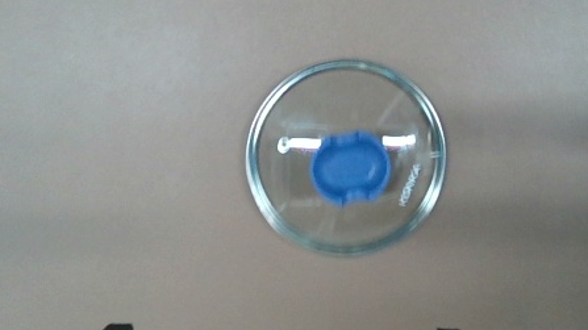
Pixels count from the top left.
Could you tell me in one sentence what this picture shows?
A round clear glass lid with a blue knob in the middle sits on a plain greyish-brown surface.
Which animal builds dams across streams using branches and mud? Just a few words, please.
The beaver
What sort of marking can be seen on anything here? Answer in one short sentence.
There is small, blurry, pale lettering near the right side of the glass.
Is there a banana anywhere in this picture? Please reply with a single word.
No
How far back from the lens is the lid at (287,126)? In cm, please. Answer in JSON.
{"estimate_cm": 44.6}
